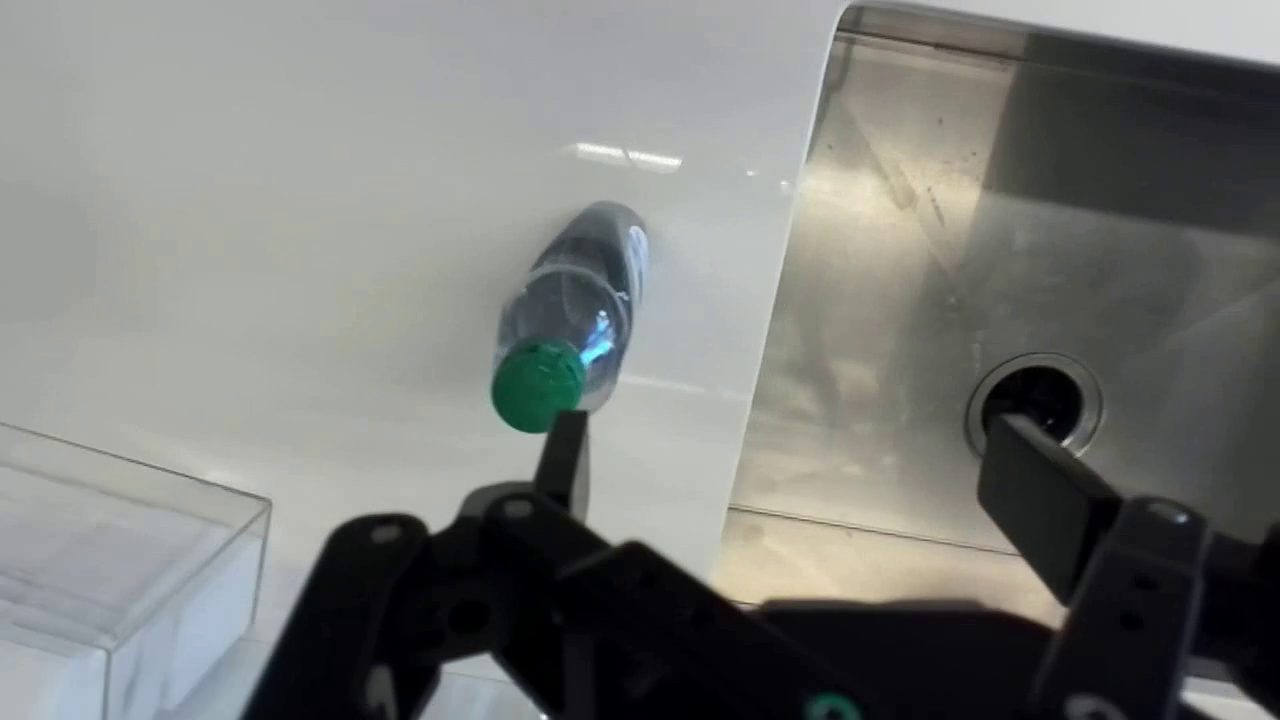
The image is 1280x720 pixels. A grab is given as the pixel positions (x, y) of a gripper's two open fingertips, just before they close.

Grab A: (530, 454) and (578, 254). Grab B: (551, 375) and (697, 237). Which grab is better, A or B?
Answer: A

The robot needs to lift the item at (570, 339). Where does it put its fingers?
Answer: [[470, 345], [634, 339]]

